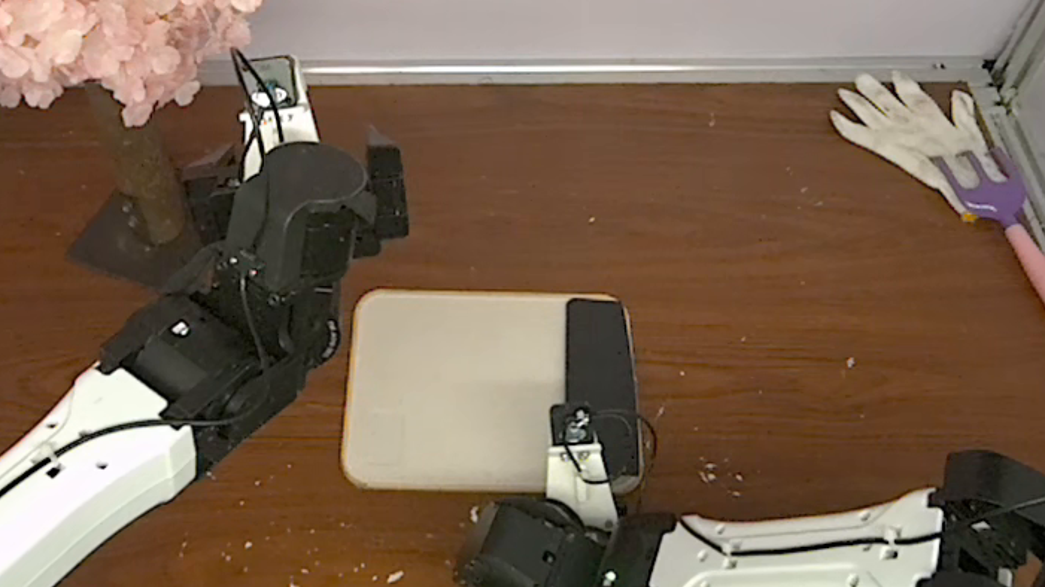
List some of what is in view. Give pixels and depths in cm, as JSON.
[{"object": "white work glove", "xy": [898, 127], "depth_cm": 117.9}, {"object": "purple pink garden rake", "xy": [999, 195], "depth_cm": 111.1}]
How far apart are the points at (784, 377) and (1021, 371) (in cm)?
22.3
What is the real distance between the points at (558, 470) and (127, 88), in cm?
43.6
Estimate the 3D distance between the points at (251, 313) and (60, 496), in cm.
12.9
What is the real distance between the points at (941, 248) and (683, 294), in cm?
27.5
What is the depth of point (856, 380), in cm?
99.0
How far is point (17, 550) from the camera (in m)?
0.463
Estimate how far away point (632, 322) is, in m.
1.023
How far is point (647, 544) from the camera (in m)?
0.638
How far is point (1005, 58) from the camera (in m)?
1.246
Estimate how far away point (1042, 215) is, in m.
1.135
